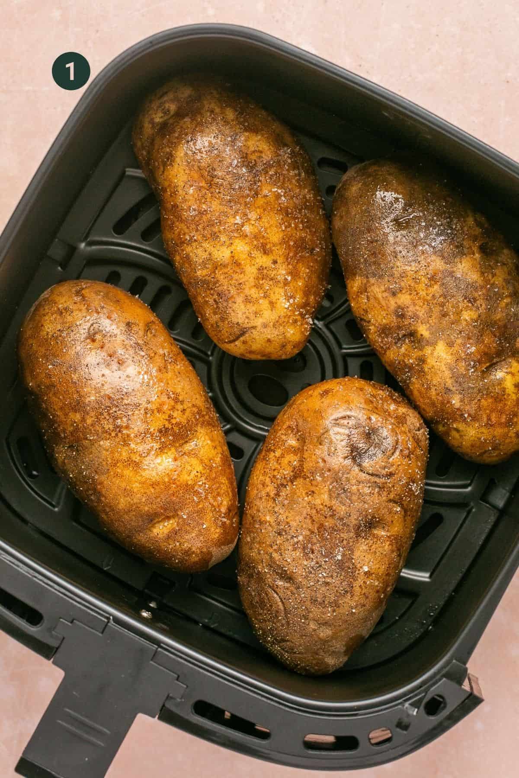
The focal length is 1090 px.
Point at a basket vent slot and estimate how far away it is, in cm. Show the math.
Position in the image: (229, 719)
Edges: (193, 705), (269, 737)
Span in the image = sqrt((269 - 193)^2 + (737 - 705)^2) = 82 px
Physical span: about 3.4 cm
Depth = focal length * physical span / span in the image = 1090 * 3.4 / 82 = 45.2 cm
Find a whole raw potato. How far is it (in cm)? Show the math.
Position in the image: (329, 521)
Edges: (292, 667), (364, 381)
Span in the image = sqrt((364 - 292)^2 + (667 - 381)^2) = 295 px
Physical span: about 12.4 cm
Depth = focal length * physical span / span in the image = 1090 * 12.4 / 295 = 45.8 cm
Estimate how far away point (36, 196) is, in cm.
44.7
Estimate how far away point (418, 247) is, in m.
0.461
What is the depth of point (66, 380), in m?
0.449
